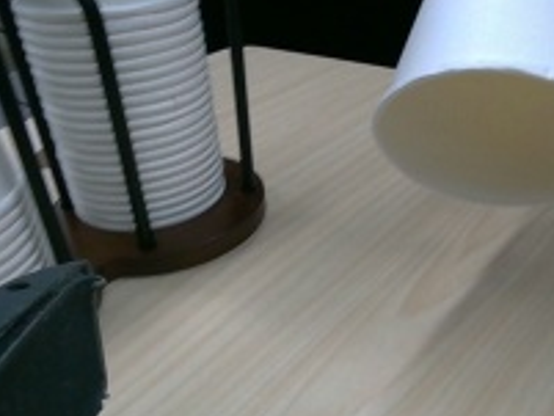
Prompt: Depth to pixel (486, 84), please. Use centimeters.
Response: The depth is 16.1 centimetres.

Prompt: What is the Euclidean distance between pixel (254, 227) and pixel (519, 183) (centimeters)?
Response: Roughly 13.6 centimetres.

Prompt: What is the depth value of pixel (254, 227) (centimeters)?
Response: Roughly 29.3 centimetres.

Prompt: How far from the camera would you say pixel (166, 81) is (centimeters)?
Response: 25.6 centimetres or so.

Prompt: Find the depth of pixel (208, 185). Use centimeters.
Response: Approximately 29.2 centimetres.

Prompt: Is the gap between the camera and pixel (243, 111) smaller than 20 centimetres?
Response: nope

